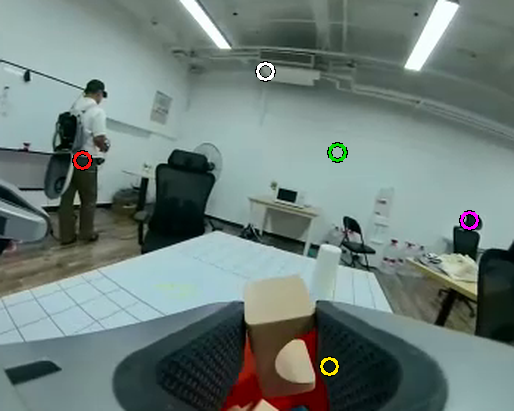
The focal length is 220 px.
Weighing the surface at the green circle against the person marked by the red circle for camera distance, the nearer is the person marked by the red circle.
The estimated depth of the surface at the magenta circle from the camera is 2.05m.
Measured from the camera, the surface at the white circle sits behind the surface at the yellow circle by 3.40m.
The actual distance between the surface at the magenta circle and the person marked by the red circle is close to 4.36m.
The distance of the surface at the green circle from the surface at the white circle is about 1.91m.
